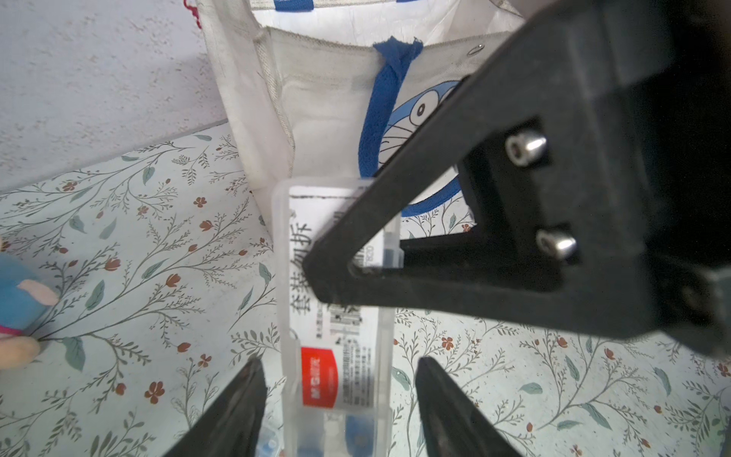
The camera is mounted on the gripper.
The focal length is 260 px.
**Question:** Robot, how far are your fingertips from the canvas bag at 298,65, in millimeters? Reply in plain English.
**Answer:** From the end effector fingertips to the canvas bag at 298,65 it is 136 mm.

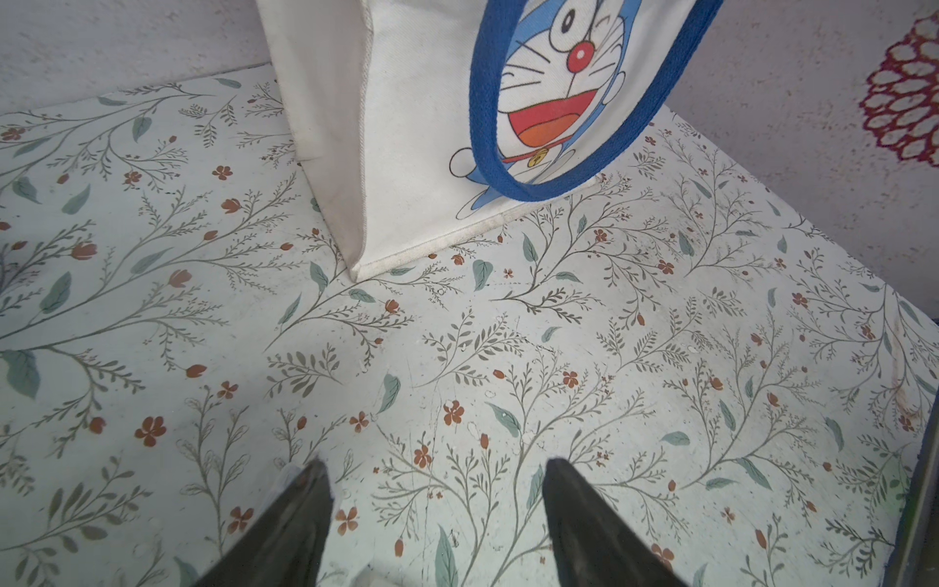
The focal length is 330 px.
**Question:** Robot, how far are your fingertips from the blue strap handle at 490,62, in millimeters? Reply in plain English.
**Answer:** From the end effector fingertips to the blue strap handle at 490,62 it is 161 mm.

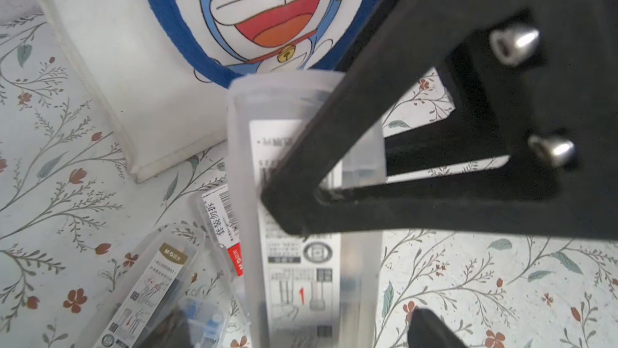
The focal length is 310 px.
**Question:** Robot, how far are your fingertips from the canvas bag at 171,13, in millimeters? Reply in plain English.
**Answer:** From the end effector fingertips to the canvas bag at 171,13 it is 144 mm.

